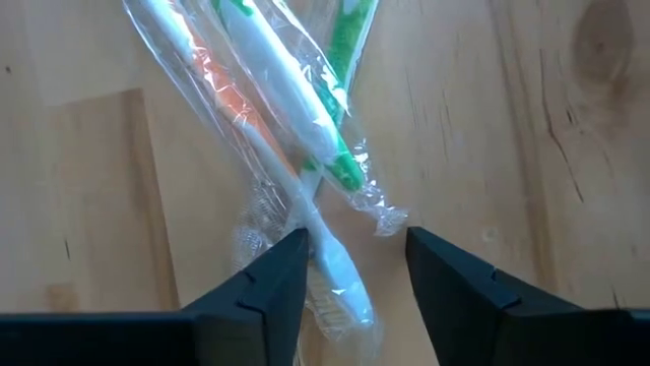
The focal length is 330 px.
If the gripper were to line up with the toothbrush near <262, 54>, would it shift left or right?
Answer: left
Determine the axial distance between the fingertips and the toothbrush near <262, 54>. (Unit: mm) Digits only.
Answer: 17
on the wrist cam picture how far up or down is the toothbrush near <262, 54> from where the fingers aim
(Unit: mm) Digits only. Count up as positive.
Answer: 57
